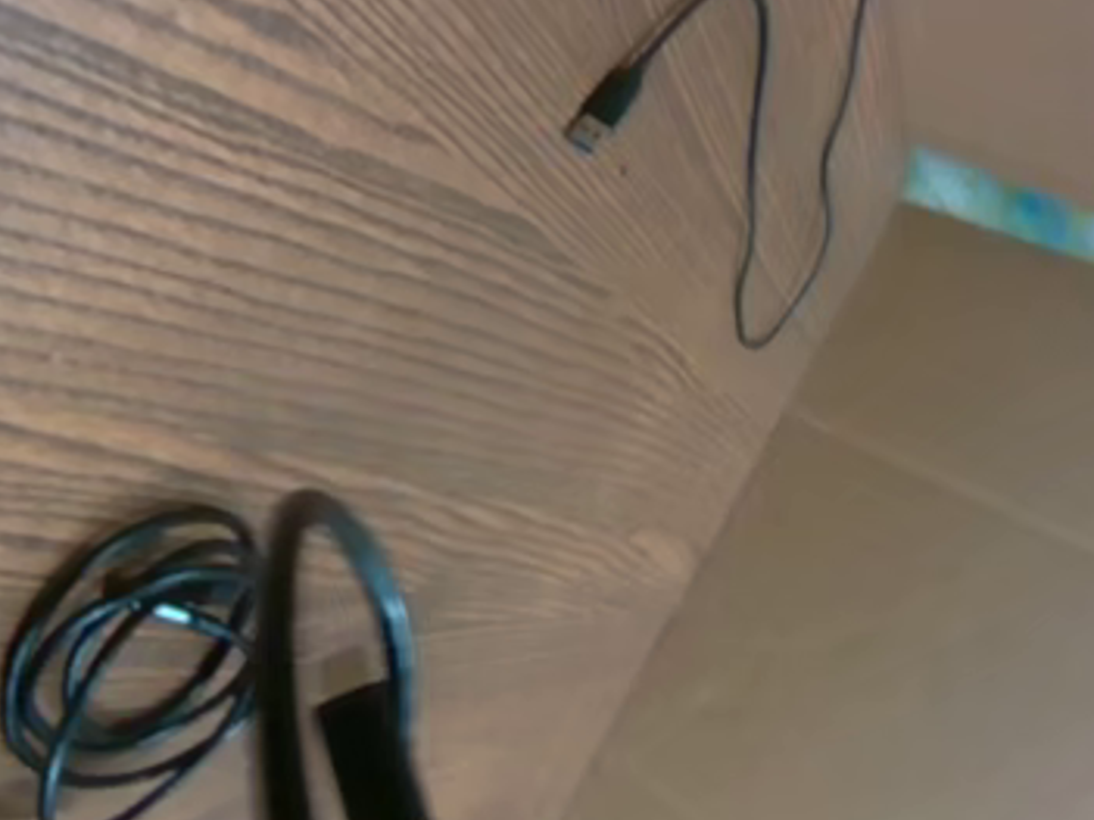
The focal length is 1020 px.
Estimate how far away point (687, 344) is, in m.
0.644
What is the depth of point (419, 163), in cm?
34.2
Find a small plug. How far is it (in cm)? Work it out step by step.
Position in the image: (606, 104)
Edges: (574, 146), (639, 65)
Apparent span = sqrt((639 - 574)^2 + (146 - 65)^2) = 104 px
Physical span ≈ 4.4 cm
Depth = focal length * physical span / apparent span = 1020 * 4.4 / 104 = 43.2 cm
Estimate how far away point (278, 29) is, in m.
0.267
